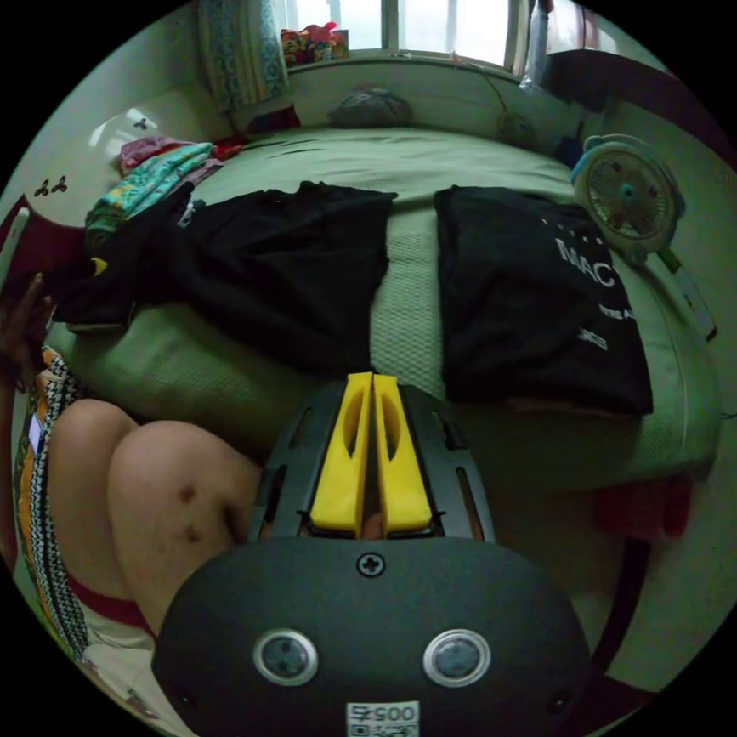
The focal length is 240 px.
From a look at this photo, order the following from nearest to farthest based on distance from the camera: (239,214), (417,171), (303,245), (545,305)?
(545,305) → (303,245) → (239,214) → (417,171)

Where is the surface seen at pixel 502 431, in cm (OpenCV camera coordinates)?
(15.1, 6.9, 23.5)

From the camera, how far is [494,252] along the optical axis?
25.8 cm

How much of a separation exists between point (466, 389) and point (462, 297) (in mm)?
107

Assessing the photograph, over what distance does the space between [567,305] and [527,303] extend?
62 mm

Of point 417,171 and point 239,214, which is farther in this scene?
point 417,171

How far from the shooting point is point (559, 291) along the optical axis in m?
0.23

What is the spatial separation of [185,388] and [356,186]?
0.57m

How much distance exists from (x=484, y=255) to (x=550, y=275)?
89 mm

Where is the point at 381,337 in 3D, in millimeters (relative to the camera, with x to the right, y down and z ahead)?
(16, -38, 292)

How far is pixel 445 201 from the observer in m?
0.35

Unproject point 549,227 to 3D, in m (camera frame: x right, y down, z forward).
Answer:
(0.284, -0.232, 0.276)

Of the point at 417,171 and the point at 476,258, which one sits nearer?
the point at 476,258

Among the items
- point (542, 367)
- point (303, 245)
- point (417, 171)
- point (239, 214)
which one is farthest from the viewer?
point (417, 171)

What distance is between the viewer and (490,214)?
29.7 cm

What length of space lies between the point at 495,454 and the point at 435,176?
0.68 metres

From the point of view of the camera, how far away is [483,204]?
30.9 cm

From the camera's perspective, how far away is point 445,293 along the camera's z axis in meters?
0.27

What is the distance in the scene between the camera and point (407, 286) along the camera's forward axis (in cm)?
32.9

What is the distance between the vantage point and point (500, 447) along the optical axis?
238mm

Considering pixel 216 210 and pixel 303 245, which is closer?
pixel 303 245

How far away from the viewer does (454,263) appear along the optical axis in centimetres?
28.6

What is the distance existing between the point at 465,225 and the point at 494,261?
100 mm
